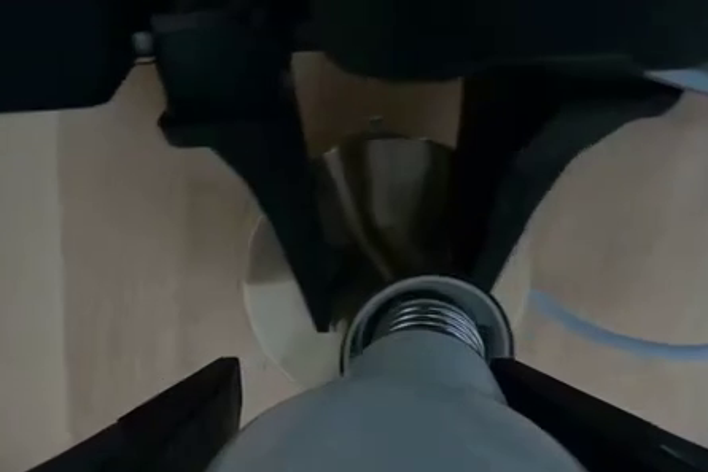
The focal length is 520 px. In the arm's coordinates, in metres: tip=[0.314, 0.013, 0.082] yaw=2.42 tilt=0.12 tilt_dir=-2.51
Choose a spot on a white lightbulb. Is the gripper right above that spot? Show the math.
White lightbulb: pixel (416, 461)
Spot straight below the gripper: (361, 360)
Offset right in the picture ≈ 0.000 m
Offset up in the picture ≈ 0.011 m, after correcting for the viewing angle (in raw pixels, the point is below the landing spot)
Picture right, in the arm's axes = (cos(yaw), sin(yaw)) = (cos(2.42), sin(2.42)) = (-0.751, 0.661)
Picture up, in the arm's axes = (-sin(yaw), cos(yaw)) = (-0.661, -0.751)
Move = offset right * picture right + offset up * picture up = 0.000 * (-0.751, 0.661) + 0.011 * (-0.661, -0.751) = (-0.007, -0.008) m
Target = tip + move = (0.314, 0.013) + (-0.007, -0.008) = (0.307, 0.005) m
Distance to move = sqrt((-0.007)^2 + (-0.008)^2) = 0.011 m
Lined up (within 0.02 m)? 0.011 < 0.02, so yes
